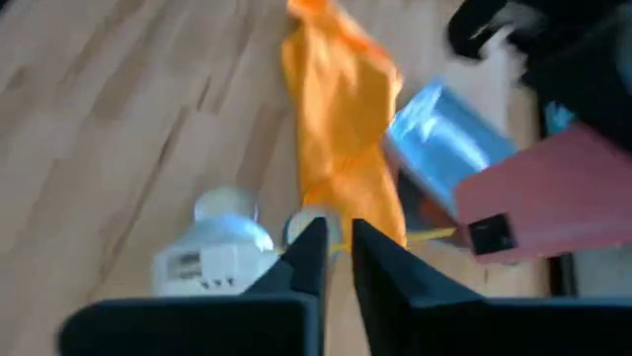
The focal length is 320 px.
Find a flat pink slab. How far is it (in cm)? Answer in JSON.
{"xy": [553, 193], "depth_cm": 21.0}
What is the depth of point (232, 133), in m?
0.382
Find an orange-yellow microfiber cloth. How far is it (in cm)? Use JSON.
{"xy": [341, 110], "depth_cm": 40.4}
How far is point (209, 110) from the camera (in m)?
0.386
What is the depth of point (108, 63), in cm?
38.2
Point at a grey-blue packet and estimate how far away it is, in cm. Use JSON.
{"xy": [444, 139], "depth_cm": 42.0}
